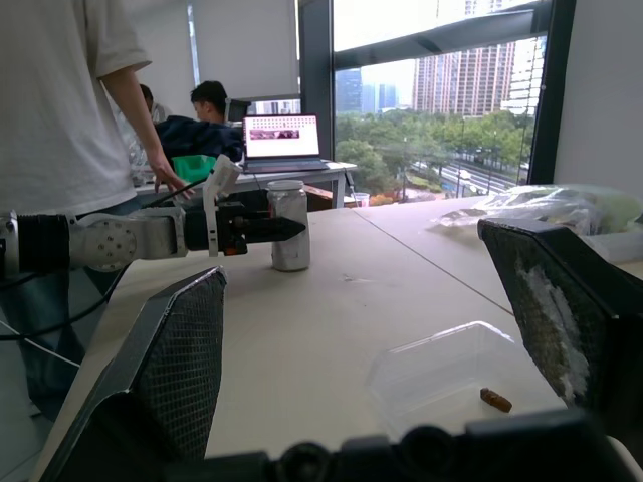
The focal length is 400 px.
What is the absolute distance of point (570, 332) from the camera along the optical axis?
67 millimetres

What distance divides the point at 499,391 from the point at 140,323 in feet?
0.932

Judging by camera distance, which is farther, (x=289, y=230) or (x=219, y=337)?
(x=289, y=230)

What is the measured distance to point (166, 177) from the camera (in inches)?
36.97

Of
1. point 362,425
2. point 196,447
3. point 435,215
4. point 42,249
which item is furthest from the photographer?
point 435,215

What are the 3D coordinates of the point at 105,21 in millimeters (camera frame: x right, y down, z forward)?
(-459, -478, 858)

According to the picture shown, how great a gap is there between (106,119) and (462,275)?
0.835 m

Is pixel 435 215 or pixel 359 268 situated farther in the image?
pixel 435 215

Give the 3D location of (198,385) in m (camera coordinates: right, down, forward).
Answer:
(-0.023, 0.028, 0.077)

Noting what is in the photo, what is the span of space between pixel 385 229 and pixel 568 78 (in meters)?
0.548

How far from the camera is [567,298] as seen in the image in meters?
0.067

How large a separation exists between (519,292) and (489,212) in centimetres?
58.3

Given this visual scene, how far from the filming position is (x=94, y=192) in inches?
34.27

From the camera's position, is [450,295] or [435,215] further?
[435,215]

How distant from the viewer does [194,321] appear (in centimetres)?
8.1

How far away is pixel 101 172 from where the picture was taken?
0.876m

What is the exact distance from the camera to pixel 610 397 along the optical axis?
0.062m

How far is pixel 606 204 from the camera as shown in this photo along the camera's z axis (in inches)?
22.26

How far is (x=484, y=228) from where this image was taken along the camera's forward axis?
0.336ft

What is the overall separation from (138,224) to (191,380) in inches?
14.25

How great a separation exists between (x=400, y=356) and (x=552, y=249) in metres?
0.255

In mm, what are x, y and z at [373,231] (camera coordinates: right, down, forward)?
(94, -14, 654)

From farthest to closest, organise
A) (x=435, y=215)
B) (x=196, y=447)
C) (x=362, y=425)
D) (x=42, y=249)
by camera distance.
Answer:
(x=435, y=215) → (x=42, y=249) → (x=362, y=425) → (x=196, y=447)
